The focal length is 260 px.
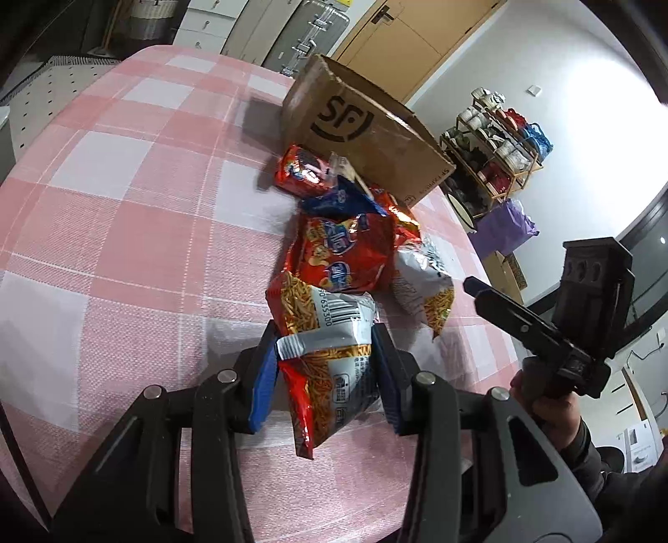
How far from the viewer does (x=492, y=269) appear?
1373 millimetres

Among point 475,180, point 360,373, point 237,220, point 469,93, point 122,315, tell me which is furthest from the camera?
point 469,93

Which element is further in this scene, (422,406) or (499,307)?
(499,307)

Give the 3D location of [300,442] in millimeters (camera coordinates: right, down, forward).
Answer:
(-10, 74, 86)

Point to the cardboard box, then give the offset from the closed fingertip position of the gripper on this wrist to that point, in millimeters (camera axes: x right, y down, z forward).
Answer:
(358, 138), offset (38, -180, 147)

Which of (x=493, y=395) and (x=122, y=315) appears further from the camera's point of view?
(x=122, y=315)

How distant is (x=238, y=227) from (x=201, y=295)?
70mm

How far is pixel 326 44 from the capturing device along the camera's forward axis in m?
1.354

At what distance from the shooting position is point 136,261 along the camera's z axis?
14.2cm

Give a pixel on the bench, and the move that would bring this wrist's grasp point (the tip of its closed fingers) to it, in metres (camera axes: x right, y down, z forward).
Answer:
(125, 233), offset (-0.147, -0.055, 0.014)

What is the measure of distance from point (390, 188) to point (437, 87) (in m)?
3.010

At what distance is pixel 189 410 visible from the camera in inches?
2.44

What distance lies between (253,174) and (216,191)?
53mm

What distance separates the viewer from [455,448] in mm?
45

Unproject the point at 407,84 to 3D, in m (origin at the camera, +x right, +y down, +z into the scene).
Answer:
(0.931, -2.045, 2.347)

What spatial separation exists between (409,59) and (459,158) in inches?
55.50

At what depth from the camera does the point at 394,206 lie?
29.6 cm

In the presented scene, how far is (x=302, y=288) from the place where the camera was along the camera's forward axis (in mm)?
113

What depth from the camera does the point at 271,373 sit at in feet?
0.299
